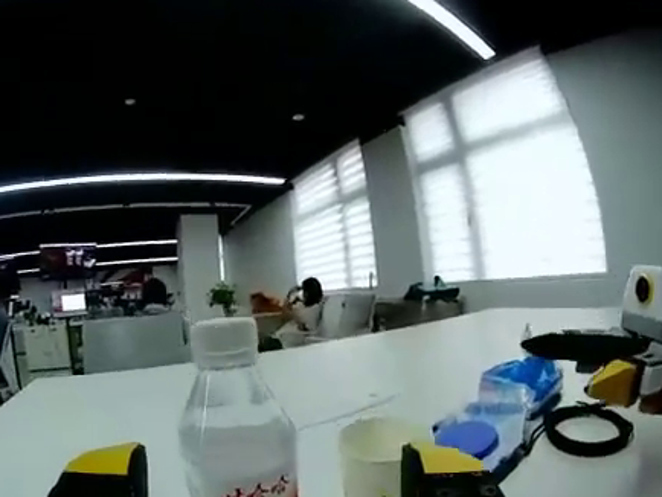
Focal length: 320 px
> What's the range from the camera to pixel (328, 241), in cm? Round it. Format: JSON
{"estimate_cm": 444}
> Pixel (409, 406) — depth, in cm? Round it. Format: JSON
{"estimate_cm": 45}
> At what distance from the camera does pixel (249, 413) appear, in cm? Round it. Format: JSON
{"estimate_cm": 12}
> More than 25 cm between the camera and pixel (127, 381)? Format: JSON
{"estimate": true}
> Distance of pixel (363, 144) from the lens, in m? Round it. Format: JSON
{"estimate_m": 3.82}
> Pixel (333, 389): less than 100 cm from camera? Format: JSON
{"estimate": true}
